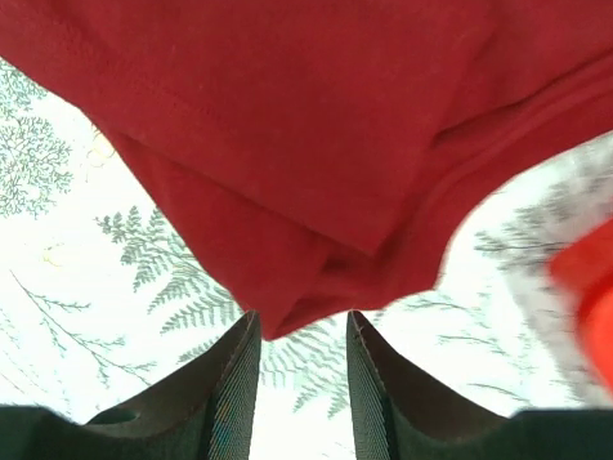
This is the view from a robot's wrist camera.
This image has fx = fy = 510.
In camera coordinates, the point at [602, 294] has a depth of 16.8 centimeters.
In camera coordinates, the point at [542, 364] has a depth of 25.4 centimeters.
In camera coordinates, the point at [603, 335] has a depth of 16.8 centimeters.
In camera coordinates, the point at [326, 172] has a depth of 21.8 centimeters.
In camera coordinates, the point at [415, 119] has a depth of 21.6 centimeters.
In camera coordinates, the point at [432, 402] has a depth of 8.1 centimeters.
